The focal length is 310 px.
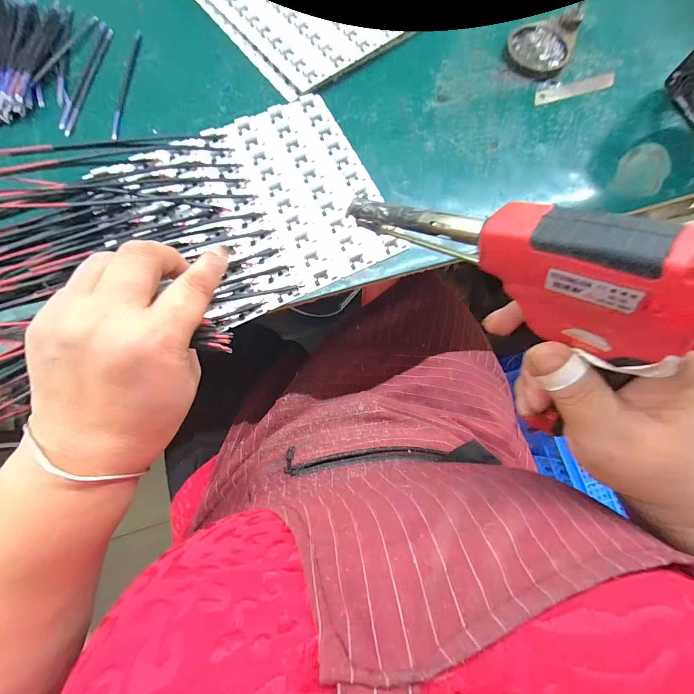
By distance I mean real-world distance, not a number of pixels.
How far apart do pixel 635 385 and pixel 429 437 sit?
16.4 centimetres

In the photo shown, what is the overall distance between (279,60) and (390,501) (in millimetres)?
431

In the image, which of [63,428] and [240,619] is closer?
[240,619]

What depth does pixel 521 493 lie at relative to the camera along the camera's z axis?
0.177 m

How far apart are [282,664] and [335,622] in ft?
0.077

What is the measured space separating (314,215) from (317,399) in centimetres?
20.1

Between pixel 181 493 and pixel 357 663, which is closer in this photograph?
pixel 357 663

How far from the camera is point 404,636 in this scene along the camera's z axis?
122 millimetres

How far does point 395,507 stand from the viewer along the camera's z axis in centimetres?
18.2

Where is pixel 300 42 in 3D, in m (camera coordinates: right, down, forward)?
(-0.049, -0.322, 0.330)

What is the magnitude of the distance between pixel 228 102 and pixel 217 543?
39.9cm

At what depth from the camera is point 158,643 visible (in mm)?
131

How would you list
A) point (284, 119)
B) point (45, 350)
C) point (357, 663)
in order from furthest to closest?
point (284, 119)
point (45, 350)
point (357, 663)

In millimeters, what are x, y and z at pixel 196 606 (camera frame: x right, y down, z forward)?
(-67, 115, 139)

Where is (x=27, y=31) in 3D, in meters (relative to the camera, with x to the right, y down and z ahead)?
(-0.332, -0.329, 0.326)

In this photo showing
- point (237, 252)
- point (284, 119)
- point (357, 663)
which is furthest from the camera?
point (284, 119)

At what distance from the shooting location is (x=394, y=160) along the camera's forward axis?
310 mm

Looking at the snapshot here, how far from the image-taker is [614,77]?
1.134 feet

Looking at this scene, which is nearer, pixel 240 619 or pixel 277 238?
pixel 240 619

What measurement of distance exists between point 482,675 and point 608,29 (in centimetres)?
60.4

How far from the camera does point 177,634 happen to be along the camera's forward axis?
13.2 centimetres

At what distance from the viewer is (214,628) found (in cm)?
13.1

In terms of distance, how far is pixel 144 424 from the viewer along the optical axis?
175mm
